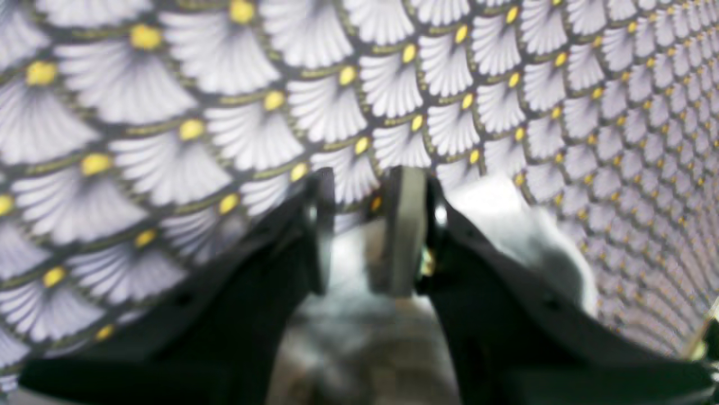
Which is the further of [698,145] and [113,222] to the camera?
[698,145]

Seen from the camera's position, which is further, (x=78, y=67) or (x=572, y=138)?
(x=572, y=138)

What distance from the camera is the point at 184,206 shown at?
4.21 inches

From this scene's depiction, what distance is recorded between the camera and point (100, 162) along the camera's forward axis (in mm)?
94

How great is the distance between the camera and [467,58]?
0.132m

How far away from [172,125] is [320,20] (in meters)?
0.061

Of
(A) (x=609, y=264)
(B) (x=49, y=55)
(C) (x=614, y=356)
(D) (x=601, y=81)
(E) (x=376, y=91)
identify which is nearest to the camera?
(C) (x=614, y=356)

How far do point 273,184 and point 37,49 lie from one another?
0.074 m

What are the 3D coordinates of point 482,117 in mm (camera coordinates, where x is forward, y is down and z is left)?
(146, -42, -56)

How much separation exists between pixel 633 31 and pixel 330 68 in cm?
18.2

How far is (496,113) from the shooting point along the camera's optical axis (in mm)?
149

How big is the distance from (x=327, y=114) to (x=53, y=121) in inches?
3.23

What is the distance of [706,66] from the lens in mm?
213

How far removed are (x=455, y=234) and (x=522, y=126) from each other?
10.4 cm

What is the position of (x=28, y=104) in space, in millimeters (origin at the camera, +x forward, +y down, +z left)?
(83, -28, 94)

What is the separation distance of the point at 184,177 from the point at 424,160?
0.097m

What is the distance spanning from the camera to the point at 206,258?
0.378 feet

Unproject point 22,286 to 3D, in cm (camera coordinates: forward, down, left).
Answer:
(9.4, 2.5, 10.9)

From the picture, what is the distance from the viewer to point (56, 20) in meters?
0.080

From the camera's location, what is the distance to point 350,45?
111 millimetres

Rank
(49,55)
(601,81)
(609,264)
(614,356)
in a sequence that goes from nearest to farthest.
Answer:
(614,356) < (49,55) < (601,81) < (609,264)

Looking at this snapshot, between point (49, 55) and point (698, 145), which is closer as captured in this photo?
point (49, 55)

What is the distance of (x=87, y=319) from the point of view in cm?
10.6
